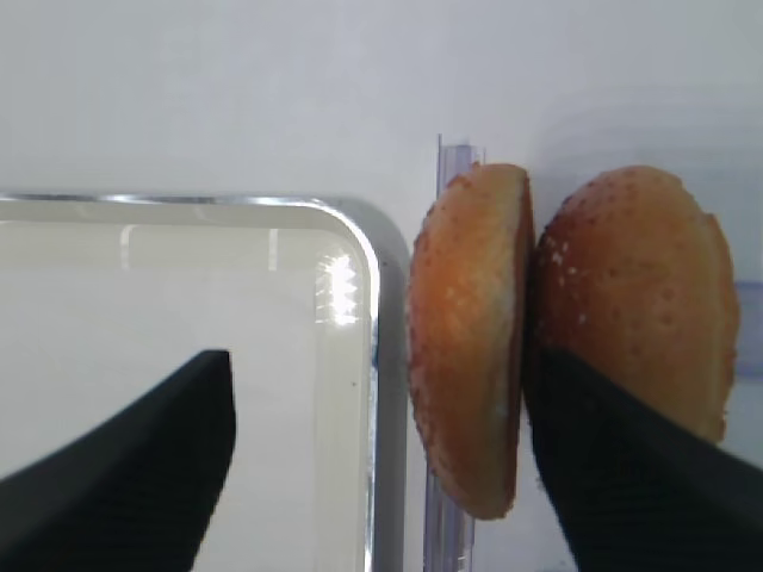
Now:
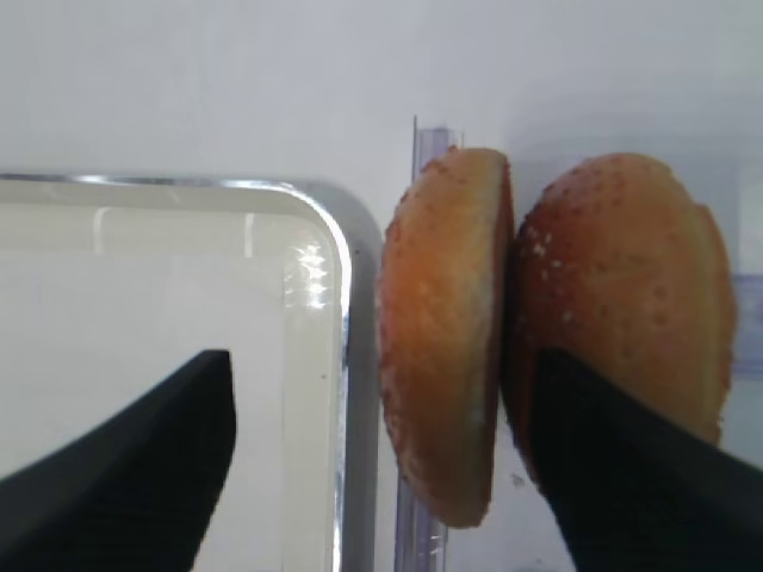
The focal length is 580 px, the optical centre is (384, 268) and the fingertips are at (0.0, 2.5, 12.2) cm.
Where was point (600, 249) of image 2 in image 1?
[612, 256]
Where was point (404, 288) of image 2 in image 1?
[432, 294]
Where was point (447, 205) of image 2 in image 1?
[471, 217]
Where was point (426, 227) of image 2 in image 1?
[452, 237]
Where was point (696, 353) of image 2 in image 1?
[701, 350]
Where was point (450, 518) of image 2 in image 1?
[476, 510]
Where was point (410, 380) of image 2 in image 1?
[438, 378]
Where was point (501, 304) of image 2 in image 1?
[522, 308]
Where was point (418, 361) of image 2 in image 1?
[445, 359]
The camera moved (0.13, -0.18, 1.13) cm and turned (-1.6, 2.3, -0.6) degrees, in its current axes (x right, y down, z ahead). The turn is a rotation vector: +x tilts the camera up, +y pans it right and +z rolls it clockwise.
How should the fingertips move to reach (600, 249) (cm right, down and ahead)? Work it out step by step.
In image 1: (612, 256)
Lens distortion: small
Without the rotation = (612, 256) rotated by (1.6, -2.3, 0.6) degrees = (586, 242)
Disparity in x = 586 - 600 = -14 px
Pixels from centre = 586 - 384 = 202 px
Depth = (focal length × move right - pixels from centre × move ahead) / disparity = (580 × 0.13 - 202 × 1.13) / (-14) = (75.4 - 228.26) / (-14) = -152.86 / (-14) = 10.9 cm
Right of the camera = (x - centre x) × depth / focal length = (600 - 384) × 10.9 / 580 = 4.1 cm
Down from the camera = (y - centre y) × depth / focal length = (249 - 268) × 10.9 / 580 = -0.4 cm
Offset = (right, down, depth) - fingertips = (4.1, -0.4, 10.9) - (0.0, 2.5, 12.2) = (4.1, -2.9, -1.3) cm
Would closing now pinch that exact spot? no
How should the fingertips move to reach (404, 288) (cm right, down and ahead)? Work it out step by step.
In image 1: (432, 294)
Lens distortion: small
Without the rotation = (432, 294) rotated by (1.6, -2.3, 0.6) degrees = (408, 278)
Disparity in y = 278 - 288 = -10 px
Pixels from centre = 278 - 268 = 10 px
Depth = (focal length × move down - pixels from centre × move ahead) / disparity = (580 × (-0.18) - 10 × 1.13) / (-10) = (-104.4 - 11.3) / (-10) = -115.7 / (-10) = 11.6 cm
Right of the camera = (x - centre x) × depth / focal length = (404 - 384) × 11.6 / 580 = 0.4 cm
Down from the camera = (y - centre y) × depth / focal length = (288 - 268) × 11.6 / 580 = 0.4 cm
Offset = (right, down, depth) - fingertips = (0.4, 0.4, 11.6) - (0.0, 2.5, 12.2) = (0.4, -2.1, -0.6) cm
Would closing now pinch that exact spot? no
